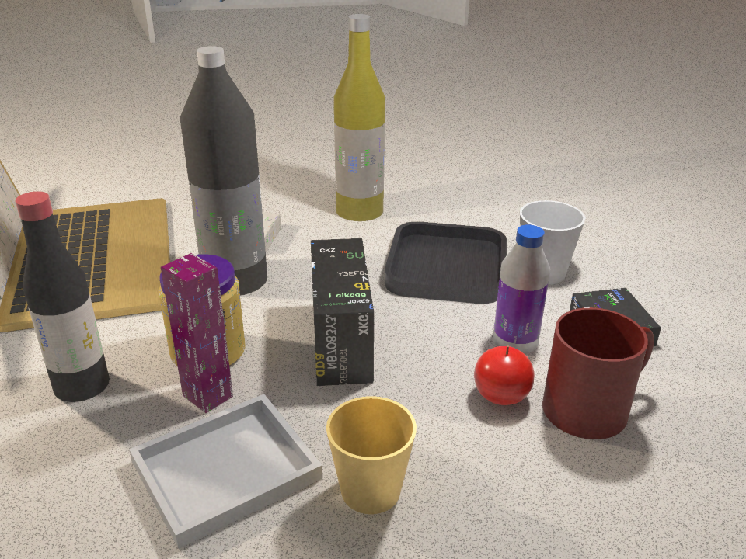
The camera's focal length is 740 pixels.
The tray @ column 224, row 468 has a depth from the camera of 72.5 cm.
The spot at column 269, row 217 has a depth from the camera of 111.4 cm.
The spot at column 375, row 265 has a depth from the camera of 105.1 cm.
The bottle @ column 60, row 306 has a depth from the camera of 74.4 cm.
